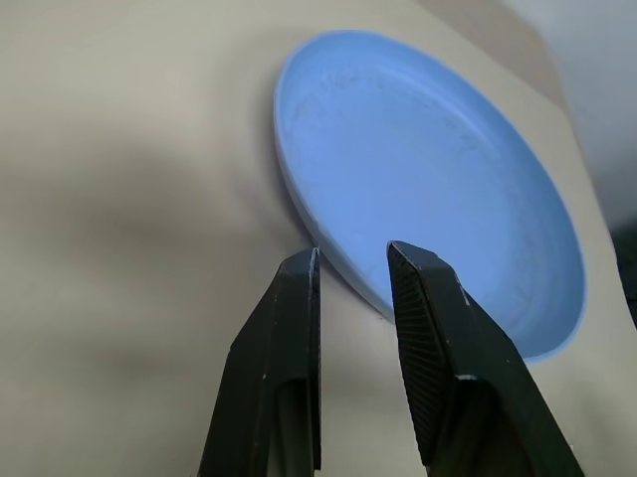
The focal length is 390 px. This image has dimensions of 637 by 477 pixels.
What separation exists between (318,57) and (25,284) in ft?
0.549

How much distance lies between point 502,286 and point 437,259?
0.152m

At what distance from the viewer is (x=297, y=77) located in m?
0.194

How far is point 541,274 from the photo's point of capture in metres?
0.226

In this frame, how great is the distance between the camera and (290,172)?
157 mm

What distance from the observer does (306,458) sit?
6.4 centimetres

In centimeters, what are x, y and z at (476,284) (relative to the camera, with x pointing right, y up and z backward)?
(8.5, -2.4, -20.4)

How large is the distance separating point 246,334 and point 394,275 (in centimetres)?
4.0

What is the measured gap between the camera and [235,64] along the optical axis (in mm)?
205

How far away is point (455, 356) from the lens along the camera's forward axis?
0.061 m

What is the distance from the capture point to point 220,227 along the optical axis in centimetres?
15.3

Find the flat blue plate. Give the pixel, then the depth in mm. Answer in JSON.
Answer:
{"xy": [438, 190], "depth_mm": 228}

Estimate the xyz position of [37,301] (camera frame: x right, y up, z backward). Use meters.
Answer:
(-0.080, -0.018, -0.113)

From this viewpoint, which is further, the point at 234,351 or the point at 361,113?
the point at 361,113

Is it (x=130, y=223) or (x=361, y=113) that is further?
(x=361, y=113)

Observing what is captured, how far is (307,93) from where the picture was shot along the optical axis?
0.657ft

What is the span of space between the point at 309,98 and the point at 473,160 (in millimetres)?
125
